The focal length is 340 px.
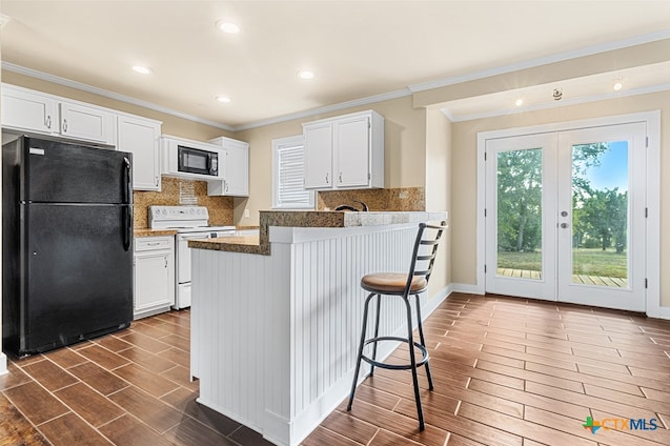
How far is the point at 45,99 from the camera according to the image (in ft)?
10.3

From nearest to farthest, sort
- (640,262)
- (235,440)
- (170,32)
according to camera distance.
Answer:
(235,440) < (170,32) < (640,262)

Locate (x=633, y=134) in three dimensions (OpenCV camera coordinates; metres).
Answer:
(3.33, -0.99, 3.75)

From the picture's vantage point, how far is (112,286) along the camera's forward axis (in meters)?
3.12

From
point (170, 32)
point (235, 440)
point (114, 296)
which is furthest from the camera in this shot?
point (114, 296)

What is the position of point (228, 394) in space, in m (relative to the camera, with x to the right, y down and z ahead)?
(-0.59, 0.95, 1.87)

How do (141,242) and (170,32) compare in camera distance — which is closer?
(170,32)

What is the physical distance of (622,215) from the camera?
3.83 meters

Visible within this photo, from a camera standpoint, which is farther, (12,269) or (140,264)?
(140,264)

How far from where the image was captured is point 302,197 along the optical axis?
4.83 meters

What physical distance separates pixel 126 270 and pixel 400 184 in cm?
295

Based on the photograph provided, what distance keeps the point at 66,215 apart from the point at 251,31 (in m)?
2.14

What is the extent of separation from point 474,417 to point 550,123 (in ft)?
12.4

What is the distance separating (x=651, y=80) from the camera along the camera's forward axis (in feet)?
11.3

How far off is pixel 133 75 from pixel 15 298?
224cm

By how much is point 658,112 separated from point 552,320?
251 cm

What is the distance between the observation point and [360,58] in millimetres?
3012

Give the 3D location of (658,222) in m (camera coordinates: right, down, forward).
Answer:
(3.49, 0.00, 3.63)

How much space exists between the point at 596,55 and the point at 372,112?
201cm

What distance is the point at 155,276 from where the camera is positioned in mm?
3694

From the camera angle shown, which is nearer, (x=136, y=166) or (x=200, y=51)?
(x=200, y=51)

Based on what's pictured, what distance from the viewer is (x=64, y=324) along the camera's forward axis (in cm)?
282

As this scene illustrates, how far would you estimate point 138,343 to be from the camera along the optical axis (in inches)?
115
